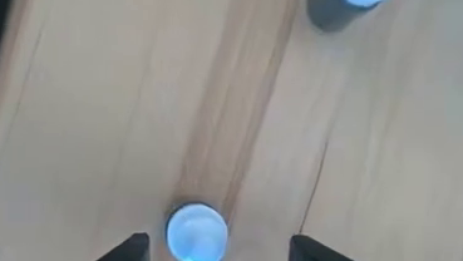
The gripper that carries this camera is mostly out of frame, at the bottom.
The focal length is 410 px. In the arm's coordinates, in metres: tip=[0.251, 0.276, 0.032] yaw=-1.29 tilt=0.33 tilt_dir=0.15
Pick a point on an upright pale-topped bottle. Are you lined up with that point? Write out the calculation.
Upright pale-topped bottle: pixel (196, 234)
Spot straight below the gripper: (220, 259)
Error right in the image ≈ -0.007 m
Error up in the image ≈ 0.007 m
Image right, in the arm's axes = (cos(yaw), sin(yaw)) = (cos(-1.29), sin(-1.29)) = (0.277, -0.961)
Image up, in the arm's axes = (-sin(yaw), cos(yaw)) = (0.961, 0.277)
Move = error right * image right + error up * image up = -0.007 * (0.277, -0.961) + 0.007 * (0.961, 0.277) = (0.005, 0.009) m
New position = tip + move = (0.251, 0.276) + (0.005, 0.009) = (0.256, 0.285) m
Distance to move = sqrt(0.005^2 + 0.009^2) = 0.010 m
Lined up (within 0.02 m)? 0.010 < 0.02, so yes
